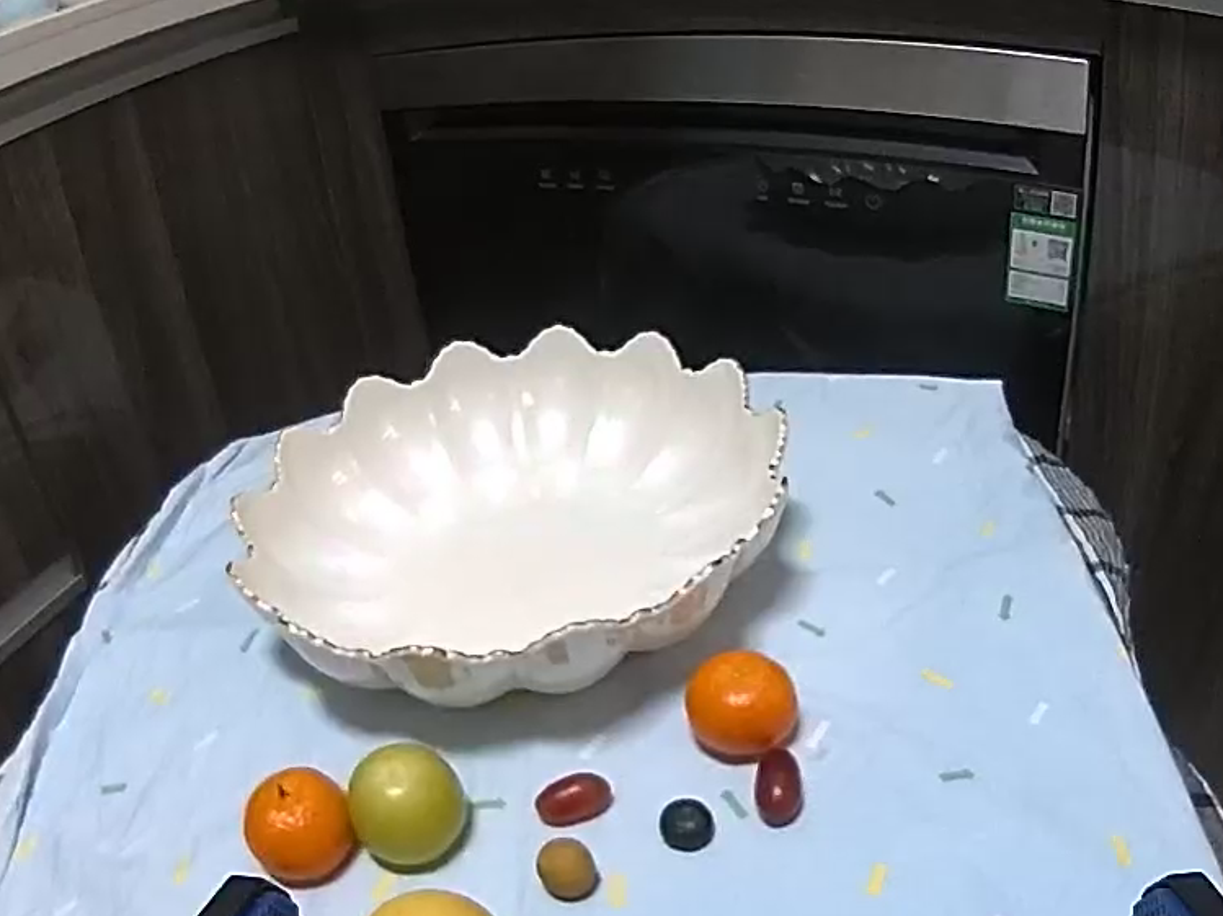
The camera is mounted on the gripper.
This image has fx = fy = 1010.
### To slide the green apple toward the centre of the photo, which side of it should I push, left or right?
left

### If you kept only the pixel columns with index below width / 2, would the green apple still be visible?
yes

